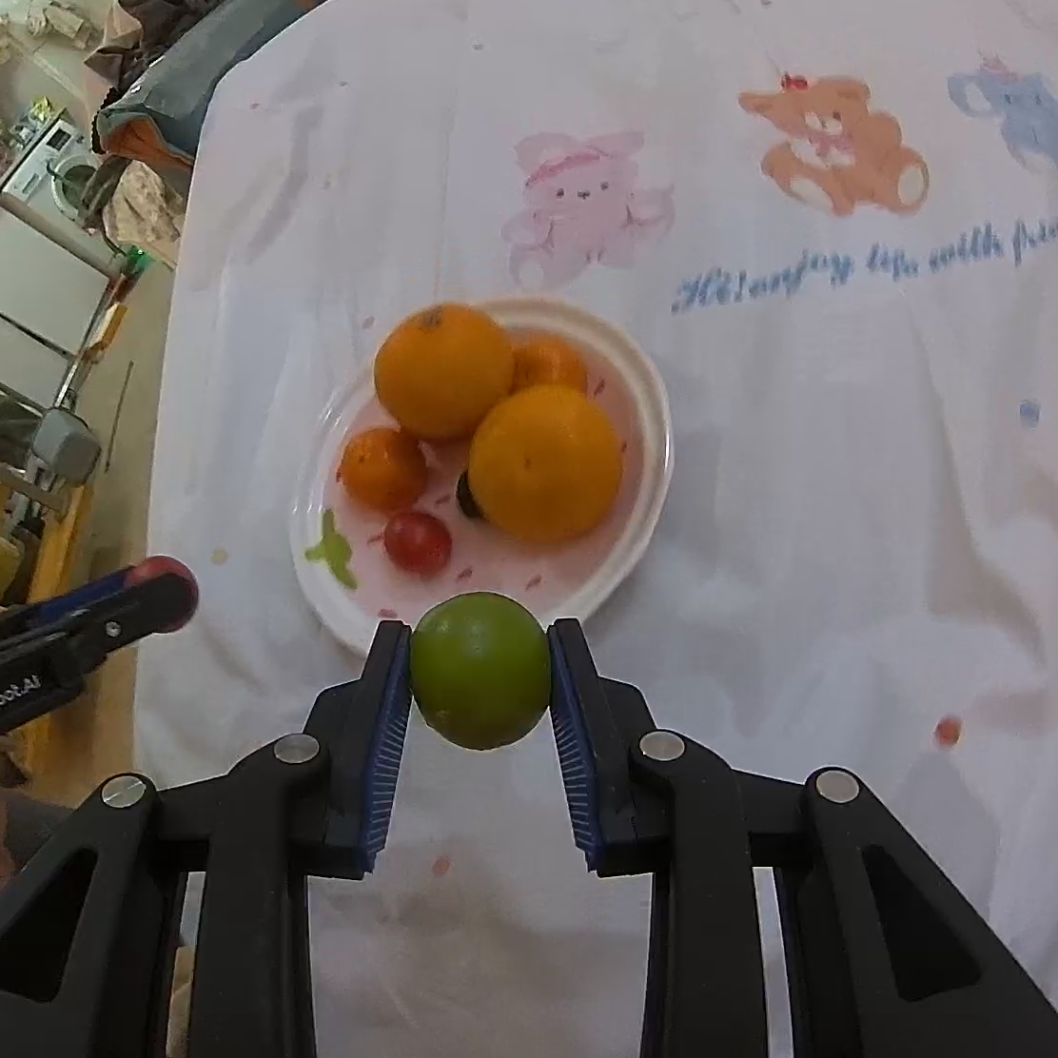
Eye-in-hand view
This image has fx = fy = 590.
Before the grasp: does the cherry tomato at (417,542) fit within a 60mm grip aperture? yes
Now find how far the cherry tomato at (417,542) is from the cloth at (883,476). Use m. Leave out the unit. 0.206
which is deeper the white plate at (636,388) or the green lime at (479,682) white plate
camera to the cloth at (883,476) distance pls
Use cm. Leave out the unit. 19.4
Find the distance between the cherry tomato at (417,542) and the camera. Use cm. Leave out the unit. 26.8
